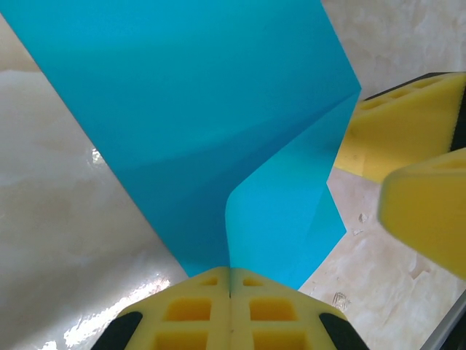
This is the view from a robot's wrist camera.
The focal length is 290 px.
Sideways adjustment for the teal paper at <186, 91>?
=> left 0.019 m
How much further along its pointing direction must the tool tip go to reach the level of the teal paper at <186, 91>?
=> 0.058 m
How should the TCP move vertically in its camera image, up or down, to point straight at the teal paper at <186, 91>?
=> up
